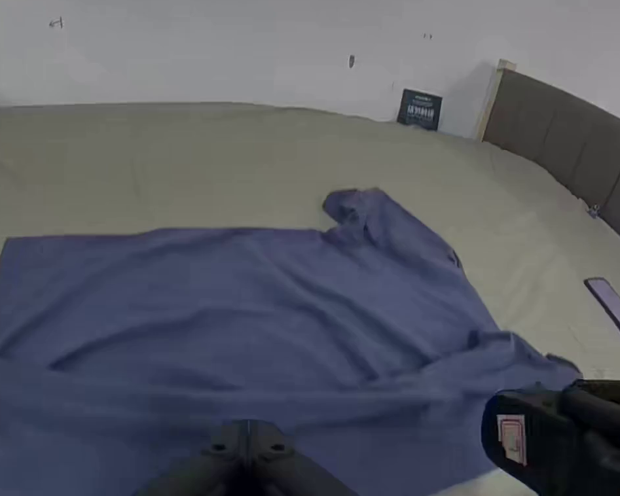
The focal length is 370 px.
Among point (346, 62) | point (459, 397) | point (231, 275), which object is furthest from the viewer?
point (346, 62)

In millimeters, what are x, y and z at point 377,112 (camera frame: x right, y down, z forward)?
(255, -493, 1301)

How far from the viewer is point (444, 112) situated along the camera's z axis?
1361 mm

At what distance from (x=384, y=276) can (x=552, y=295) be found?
1.045 feet

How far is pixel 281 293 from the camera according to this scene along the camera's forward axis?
1.280 feet

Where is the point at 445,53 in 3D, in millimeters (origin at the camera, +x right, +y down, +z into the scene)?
(522, -720, 1222)

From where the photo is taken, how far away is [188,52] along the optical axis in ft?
3.35

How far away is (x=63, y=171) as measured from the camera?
0.53m

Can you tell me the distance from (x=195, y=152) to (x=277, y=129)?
0.27 meters

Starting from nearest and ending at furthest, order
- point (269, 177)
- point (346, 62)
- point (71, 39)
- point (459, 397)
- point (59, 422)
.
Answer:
point (59, 422), point (459, 397), point (269, 177), point (71, 39), point (346, 62)

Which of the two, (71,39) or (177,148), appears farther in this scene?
(71,39)

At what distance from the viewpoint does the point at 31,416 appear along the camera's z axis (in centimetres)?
20.6

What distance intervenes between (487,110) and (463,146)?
1.193 feet

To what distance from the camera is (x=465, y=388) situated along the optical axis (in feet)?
1.03

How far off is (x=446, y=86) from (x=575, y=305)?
105.3 centimetres

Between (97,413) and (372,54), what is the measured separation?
1.29 meters

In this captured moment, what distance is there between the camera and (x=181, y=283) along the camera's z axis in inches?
14.66

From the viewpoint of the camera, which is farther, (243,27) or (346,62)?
(346,62)

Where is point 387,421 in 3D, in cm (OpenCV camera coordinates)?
(6.8, 14.1, 28.1)

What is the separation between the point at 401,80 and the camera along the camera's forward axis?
4.106ft

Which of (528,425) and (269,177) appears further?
(269,177)

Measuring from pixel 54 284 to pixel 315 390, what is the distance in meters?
0.29

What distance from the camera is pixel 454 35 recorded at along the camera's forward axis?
118.4 cm
